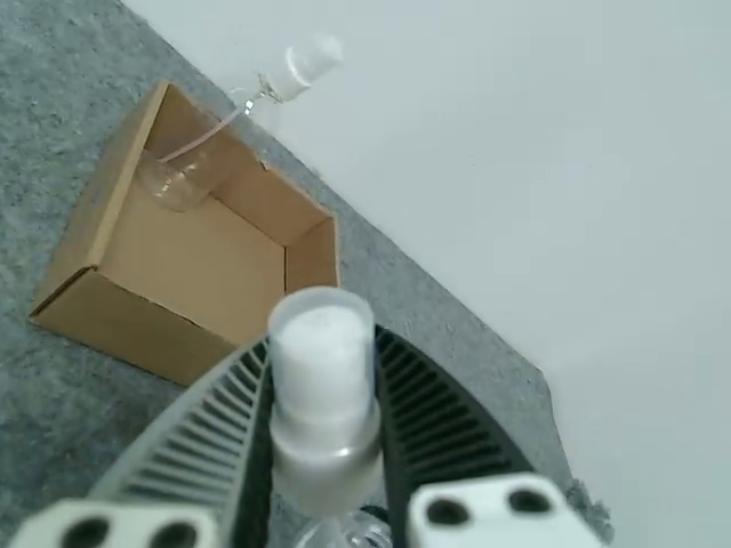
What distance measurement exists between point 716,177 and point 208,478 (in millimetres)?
678

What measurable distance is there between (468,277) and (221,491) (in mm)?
623

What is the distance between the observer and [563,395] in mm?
845

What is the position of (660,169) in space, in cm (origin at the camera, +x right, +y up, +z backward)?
(32.9, 11.9, -57.7)

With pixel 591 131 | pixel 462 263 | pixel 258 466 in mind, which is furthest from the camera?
pixel 462 263

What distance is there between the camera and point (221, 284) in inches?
13.28

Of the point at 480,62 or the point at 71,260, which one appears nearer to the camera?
the point at 71,260

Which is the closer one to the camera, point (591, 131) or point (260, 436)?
point (260, 436)

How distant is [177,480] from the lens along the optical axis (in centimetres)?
8.2

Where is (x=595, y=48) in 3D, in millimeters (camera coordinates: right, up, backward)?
(209, 207, -470)

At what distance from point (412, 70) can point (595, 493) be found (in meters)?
0.633

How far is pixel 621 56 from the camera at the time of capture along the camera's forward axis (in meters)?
0.478

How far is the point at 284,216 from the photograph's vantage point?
394 millimetres

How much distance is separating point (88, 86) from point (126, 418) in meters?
0.219

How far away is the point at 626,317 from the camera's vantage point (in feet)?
2.546

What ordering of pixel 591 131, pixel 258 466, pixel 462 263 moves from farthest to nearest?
pixel 462 263, pixel 591 131, pixel 258 466

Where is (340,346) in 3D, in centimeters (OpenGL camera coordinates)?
(-0.5, -1.4, -10.5)

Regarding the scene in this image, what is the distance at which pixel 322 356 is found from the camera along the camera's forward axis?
10.4 cm

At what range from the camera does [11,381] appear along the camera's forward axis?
0.694ft

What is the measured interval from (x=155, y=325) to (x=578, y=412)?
749mm

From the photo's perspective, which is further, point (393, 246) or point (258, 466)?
point (393, 246)

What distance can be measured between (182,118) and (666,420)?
2.411 ft

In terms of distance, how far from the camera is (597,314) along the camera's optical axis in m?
0.765
